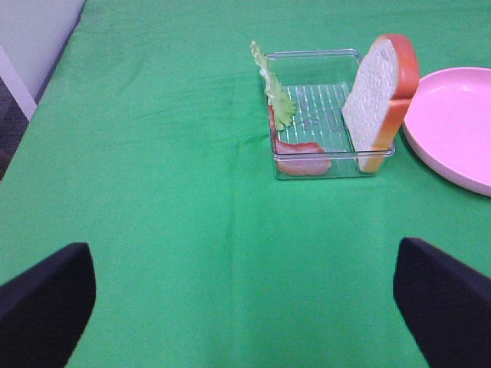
The slice at (376, 106) lies roughly 0.33m from the fingertips.
